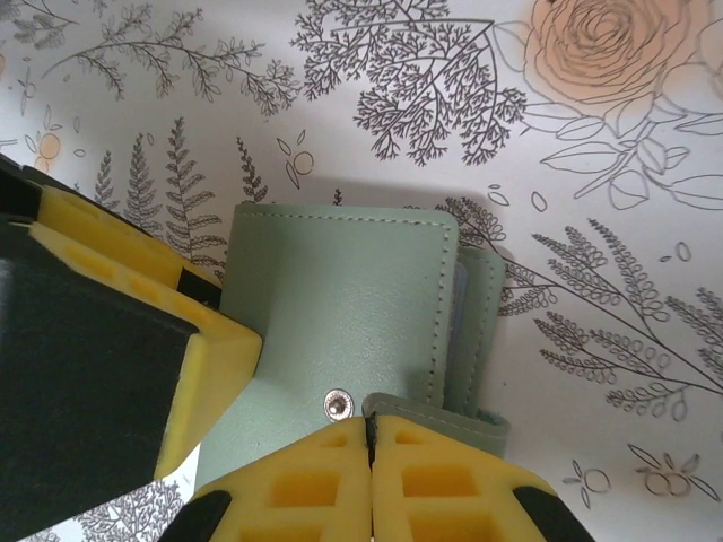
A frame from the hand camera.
Operator: Checking: how far is the metal snap at (338, 403) from my camera right now, in cm?
Robot: about 11.6 cm
Operator: Guess how far pixel (443, 285) is from the lens. (in cm)
Robot: about 10.8 cm
Operator: Guess how far pixel (459, 360) is from the lens. (in cm)
Robot: about 11.7 cm
Operator: Estimate, in the real 3D scene, the distance from pixel (575, 117) to the metal snap at (338, 403). (in cm)
Robot: about 9.6 cm
